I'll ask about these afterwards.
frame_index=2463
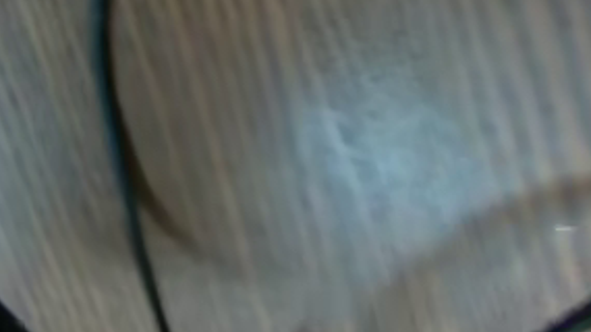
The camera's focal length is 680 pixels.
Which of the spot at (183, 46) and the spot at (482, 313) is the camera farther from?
the spot at (482, 313)
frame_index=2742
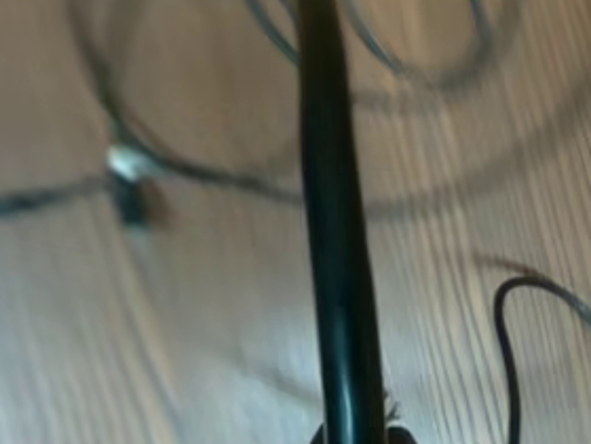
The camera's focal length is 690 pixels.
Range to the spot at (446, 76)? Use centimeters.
35.4 cm
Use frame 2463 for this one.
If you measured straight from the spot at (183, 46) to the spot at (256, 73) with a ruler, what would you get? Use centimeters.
1.8 cm
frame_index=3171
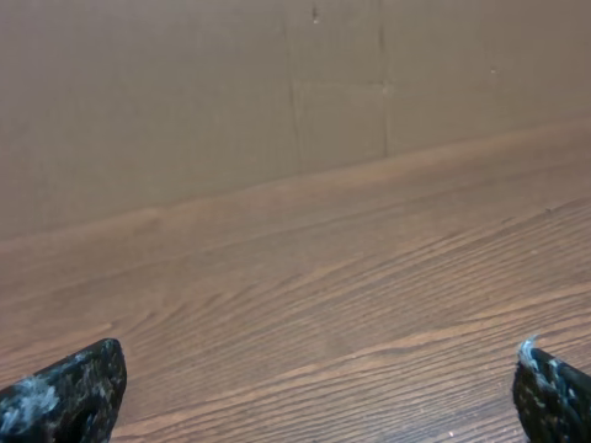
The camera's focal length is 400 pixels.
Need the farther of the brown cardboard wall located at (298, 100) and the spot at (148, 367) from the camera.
the brown cardboard wall located at (298, 100)
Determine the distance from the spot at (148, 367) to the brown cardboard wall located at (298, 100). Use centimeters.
41.7 cm
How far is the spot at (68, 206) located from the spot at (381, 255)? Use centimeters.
45.0 cm
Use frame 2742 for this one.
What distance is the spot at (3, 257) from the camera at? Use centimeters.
33.6 cm
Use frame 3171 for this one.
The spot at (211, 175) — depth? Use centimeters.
61.5 cm
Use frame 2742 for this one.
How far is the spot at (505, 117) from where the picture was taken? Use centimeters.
35.6 cm
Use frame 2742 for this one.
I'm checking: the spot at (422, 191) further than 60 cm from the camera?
no
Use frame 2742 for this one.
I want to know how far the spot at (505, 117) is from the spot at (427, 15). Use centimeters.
6.8 cm
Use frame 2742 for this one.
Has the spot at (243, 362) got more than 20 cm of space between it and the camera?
yes
